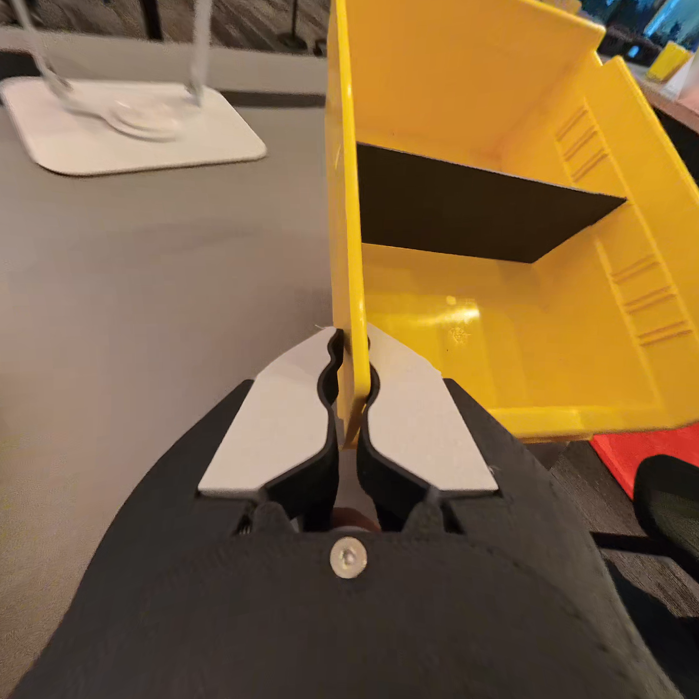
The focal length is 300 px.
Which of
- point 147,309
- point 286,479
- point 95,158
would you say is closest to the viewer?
point 286,479

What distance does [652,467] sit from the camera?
0.681 ft

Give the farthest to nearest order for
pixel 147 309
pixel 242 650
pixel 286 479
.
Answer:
1. pixel 147 309
2. pixel 286 479
3. pixel 242 650

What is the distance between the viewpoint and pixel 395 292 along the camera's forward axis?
21.9 cm

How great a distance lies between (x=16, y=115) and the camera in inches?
11.48

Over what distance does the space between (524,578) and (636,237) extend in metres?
0.246

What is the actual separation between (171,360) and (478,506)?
22.0 cm

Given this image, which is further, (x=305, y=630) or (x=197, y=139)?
(x=197, y=139)

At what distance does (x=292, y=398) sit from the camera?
0.086 m

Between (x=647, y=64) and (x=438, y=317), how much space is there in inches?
273.40

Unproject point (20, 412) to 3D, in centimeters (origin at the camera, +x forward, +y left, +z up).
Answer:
(17.6, 19.4, -3.7)

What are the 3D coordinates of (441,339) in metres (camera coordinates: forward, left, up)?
(0.215, -0.066, 0.007)

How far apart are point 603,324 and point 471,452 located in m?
0.209

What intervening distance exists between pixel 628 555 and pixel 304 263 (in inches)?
55.88

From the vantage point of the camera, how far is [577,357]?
224 millimetres

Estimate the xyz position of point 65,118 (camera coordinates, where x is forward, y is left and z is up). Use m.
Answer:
(0.308, 0.291, 0.237)

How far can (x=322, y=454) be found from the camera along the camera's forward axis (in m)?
0.070

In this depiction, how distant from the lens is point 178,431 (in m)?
0.193

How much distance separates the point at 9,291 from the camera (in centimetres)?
21.0

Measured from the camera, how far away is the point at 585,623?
0.141 feet

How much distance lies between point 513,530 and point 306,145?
1.605 feet

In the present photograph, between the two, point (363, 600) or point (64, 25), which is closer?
point (363, 600)

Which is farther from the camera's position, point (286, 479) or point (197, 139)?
point (197, 139)
